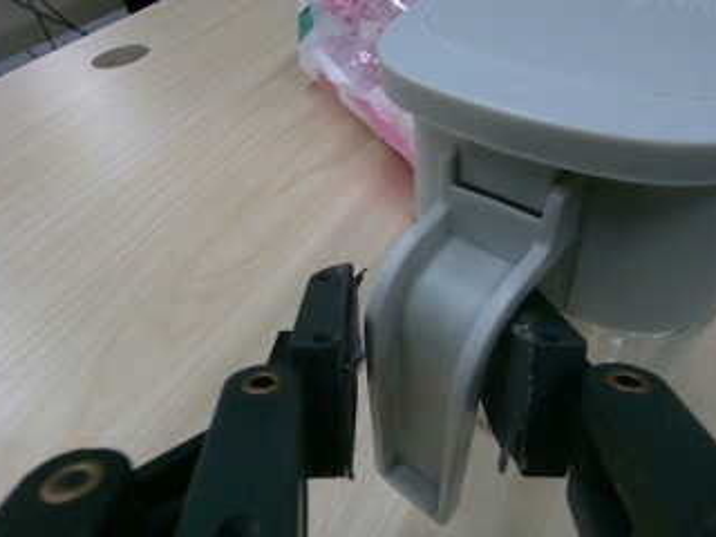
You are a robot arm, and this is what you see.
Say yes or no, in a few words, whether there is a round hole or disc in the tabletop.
Yes, there is
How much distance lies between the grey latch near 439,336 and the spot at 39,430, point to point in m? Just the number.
0.162
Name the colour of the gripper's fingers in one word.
Black
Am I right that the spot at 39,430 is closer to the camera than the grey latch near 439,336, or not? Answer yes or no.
no
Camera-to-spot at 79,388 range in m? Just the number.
0.183
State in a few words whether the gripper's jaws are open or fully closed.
Open, around a handle
